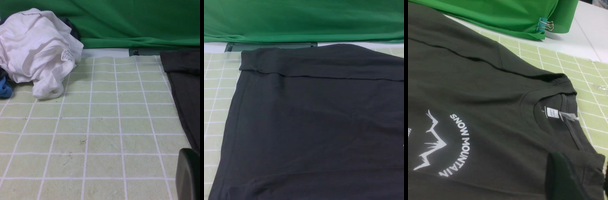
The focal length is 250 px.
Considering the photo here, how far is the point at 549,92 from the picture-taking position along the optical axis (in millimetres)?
462

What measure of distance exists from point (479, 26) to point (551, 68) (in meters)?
0.21

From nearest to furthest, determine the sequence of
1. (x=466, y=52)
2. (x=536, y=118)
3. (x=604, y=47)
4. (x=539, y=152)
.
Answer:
1. (x=539, y=152)
2. (x=536, y=118)
3. (x=466, y=52)
4. (x=604, y=47)

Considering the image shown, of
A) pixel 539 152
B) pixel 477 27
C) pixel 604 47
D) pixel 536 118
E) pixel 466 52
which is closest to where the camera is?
pixel 539 152

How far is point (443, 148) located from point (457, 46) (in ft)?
0.87

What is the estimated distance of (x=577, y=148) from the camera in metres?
0.36

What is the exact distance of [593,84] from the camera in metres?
0.55

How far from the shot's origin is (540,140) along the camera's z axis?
1.152ft

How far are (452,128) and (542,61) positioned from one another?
0.32 m

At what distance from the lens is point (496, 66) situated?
480 mm

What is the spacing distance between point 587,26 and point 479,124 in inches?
28.79

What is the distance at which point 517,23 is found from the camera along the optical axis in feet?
2.10

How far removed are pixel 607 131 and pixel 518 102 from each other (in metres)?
0.15

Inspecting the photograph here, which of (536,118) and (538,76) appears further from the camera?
(538,76)

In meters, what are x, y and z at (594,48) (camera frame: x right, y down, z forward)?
(0.250, -0.148, 0.745)

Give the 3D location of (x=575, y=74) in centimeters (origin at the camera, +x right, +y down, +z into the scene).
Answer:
(14.8, -5.7, 56.3)

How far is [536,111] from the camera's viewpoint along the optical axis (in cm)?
40.7

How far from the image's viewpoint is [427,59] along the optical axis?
42.7 cm

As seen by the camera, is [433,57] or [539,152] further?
[433,57]

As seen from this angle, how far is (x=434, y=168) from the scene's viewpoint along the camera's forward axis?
26.1 centimetres

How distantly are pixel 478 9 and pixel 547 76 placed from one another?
263mm

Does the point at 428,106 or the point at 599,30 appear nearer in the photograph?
the point at 428,106

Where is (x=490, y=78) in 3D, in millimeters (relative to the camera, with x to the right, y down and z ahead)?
(-31, -38, 443)
